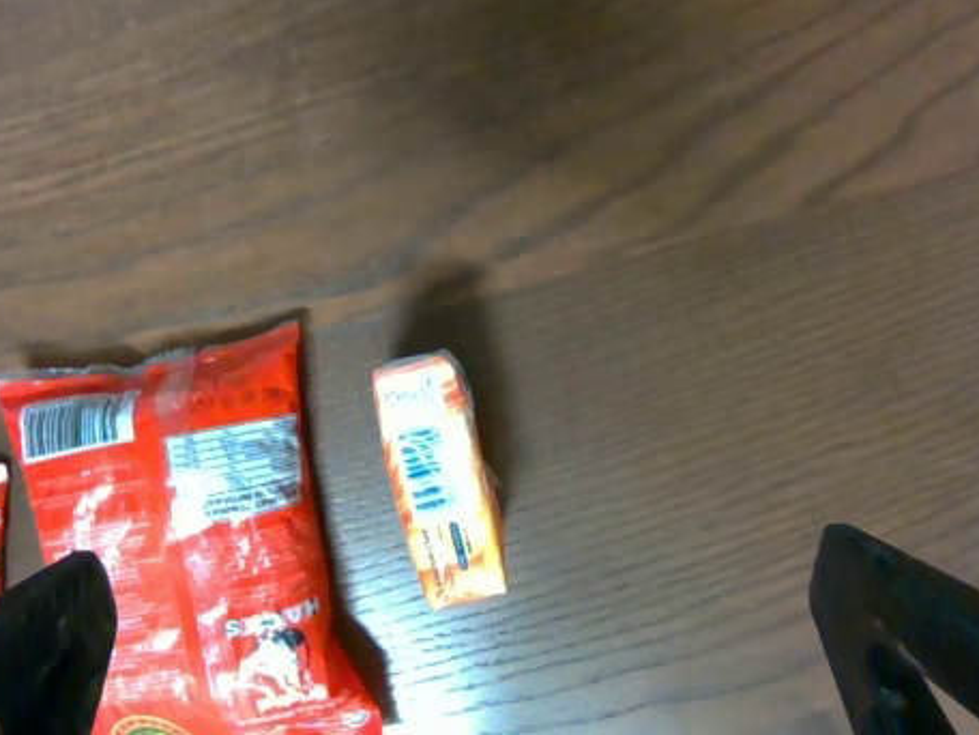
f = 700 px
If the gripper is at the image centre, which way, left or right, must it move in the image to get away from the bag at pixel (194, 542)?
right
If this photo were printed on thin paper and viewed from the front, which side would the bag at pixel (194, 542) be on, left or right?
left
